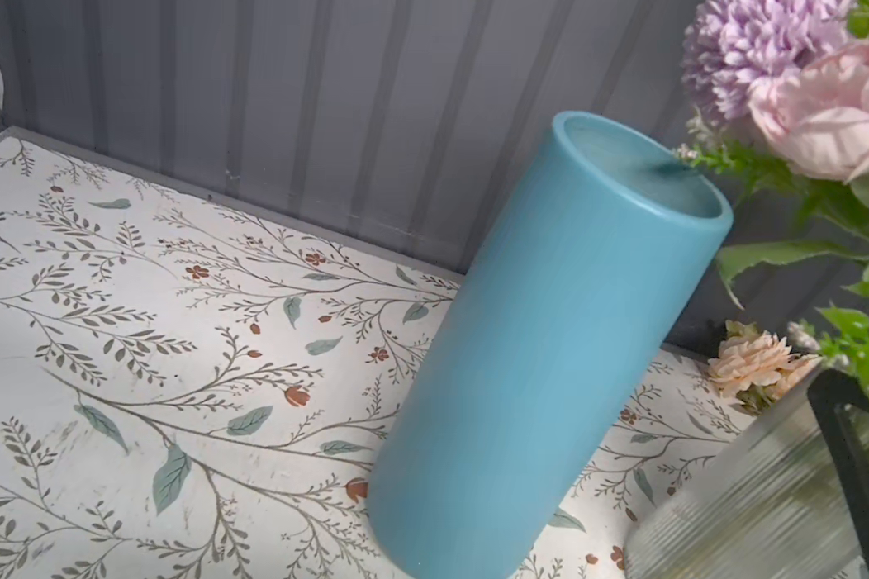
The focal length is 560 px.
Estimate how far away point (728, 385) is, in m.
0.512
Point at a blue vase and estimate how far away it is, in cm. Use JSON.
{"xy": [610, 230], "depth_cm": 17.4}
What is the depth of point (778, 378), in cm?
49.6
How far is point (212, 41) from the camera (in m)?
0.438
